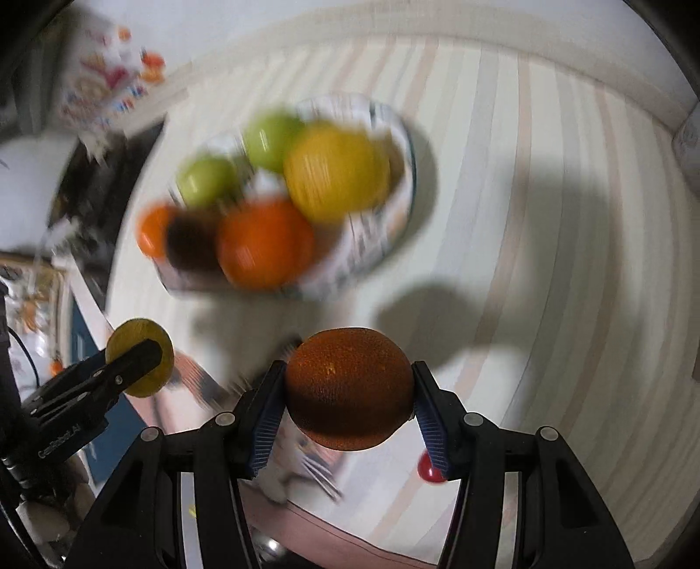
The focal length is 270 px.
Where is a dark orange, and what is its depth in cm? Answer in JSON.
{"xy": [349, 388], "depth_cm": 8.6}
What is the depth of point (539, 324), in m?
0.13
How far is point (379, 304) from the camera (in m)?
0.17
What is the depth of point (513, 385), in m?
0.13
